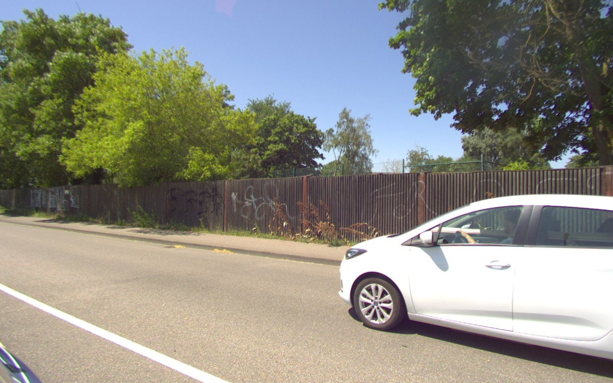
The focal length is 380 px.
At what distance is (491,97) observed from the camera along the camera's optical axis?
15403 mm

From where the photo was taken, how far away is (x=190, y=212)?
16.2m

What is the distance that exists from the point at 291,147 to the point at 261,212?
55.5m

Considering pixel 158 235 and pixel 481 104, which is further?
pixel 481 104

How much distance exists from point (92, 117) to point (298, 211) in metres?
15.6

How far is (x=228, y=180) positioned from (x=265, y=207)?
4789 millimetres

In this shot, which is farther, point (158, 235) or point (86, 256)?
point (158, 235)

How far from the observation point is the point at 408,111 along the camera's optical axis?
1580 centimetres

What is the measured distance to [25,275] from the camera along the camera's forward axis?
7.45 metres

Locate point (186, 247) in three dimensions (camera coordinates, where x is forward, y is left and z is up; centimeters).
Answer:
(1214, 382, -172)

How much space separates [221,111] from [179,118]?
215 centimetres

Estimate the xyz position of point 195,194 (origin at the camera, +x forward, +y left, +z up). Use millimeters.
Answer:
(16121, 4687, -119)

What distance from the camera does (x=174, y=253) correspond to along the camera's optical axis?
10879mm

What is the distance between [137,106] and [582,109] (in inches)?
741

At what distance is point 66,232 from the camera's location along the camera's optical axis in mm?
17815

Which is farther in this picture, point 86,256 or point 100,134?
point 100,134

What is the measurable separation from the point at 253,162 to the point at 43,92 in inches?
1450

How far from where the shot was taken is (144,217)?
1736 centimetres

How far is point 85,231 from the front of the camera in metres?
16.7

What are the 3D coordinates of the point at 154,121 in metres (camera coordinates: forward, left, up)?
(16.17, 6.45, 2.89)

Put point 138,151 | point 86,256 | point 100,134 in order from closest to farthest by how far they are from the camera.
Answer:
point 86,256 → point 138,151 → point 100,134

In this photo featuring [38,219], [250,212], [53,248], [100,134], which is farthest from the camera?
[38,219]

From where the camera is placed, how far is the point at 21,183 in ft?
109
